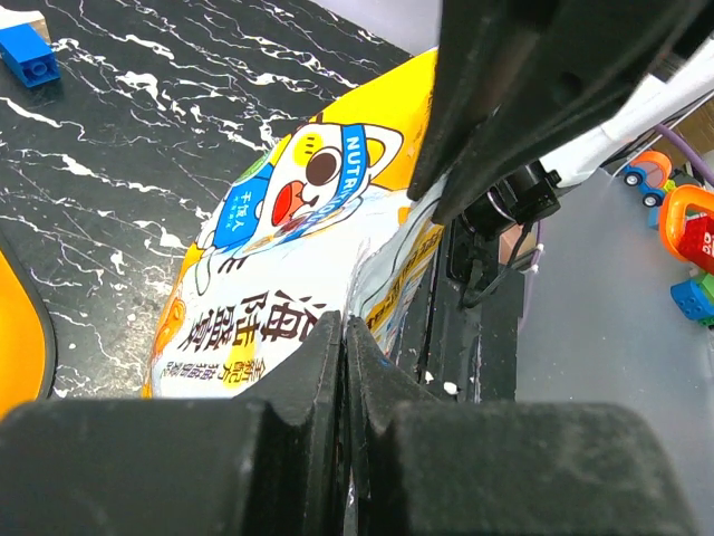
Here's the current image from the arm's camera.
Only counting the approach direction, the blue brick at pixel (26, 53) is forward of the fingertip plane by 12.7 in.
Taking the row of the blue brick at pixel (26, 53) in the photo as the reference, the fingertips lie below it.
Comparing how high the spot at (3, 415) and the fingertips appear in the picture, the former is lower.
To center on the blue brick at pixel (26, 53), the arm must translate left.
